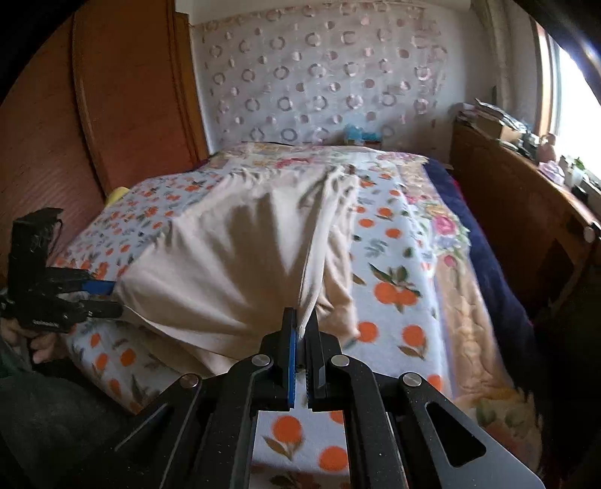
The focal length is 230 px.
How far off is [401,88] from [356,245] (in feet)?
6.427

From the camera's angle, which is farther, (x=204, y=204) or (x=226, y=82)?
(x=226, y=82)

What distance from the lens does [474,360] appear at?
0.374 metres

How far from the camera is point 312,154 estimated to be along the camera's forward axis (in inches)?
48.99

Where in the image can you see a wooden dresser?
(526,210)

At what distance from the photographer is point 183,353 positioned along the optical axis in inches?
6.47

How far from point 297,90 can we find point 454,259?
6.032 feet

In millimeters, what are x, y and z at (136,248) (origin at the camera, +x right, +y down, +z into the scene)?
(-240, -11, 282)

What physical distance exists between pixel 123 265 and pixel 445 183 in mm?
1239

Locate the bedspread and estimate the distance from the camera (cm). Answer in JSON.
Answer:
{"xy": [397, 263], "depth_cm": 22.5}

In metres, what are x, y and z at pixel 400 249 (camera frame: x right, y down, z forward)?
(0.114, -0.006, 0.240)

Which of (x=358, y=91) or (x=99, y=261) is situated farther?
(x=358, y=91)

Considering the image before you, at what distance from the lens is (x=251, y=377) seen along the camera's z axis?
0.067 metres

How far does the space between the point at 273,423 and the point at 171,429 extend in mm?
106

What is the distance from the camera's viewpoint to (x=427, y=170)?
1.035 metres

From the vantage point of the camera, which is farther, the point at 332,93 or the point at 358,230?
the point at 332,93

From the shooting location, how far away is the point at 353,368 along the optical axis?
71 mm

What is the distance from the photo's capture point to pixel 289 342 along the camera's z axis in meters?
0.088

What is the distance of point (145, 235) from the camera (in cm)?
30.4

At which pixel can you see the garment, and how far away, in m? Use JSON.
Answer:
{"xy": [233, 256], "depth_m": 0.221}
